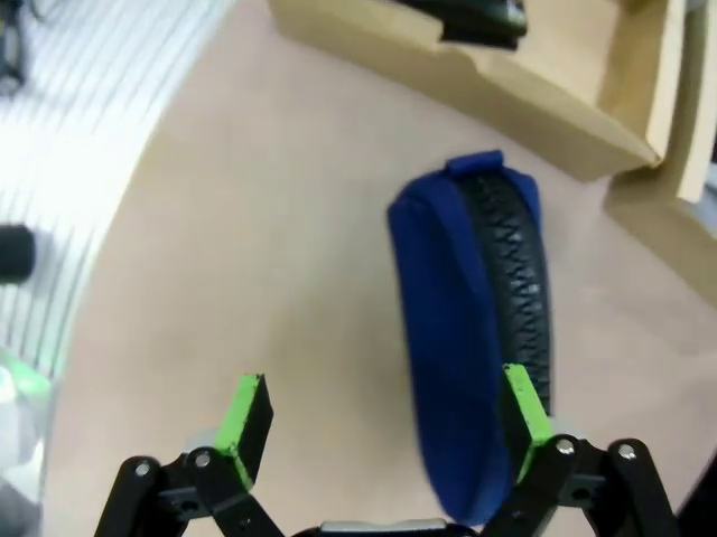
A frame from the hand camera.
Need the farther of the pouch seen at (447, 324) and the point at (214, 158) from the camera. Reply in plain English. -> Of the pouch seen at (447, 324) and the point at (214, 158), the more distant from the viewpoint is the point at (214, 158).
Given the point at (602, 138) and the point at (299, 426), return the one farther from the camera. Reply in plain English. -> Comparing the point at (602, 138) with the point at (299, 426), the object at greater depth is the point at (299, 426).
The point at (578, 79) and the point at (81, 16): which one is nearer to the camera? Reply in plain English. -> Of the point at (578, 79) and the point at (81, 16), nearest the camera position is the point at (578, 79).
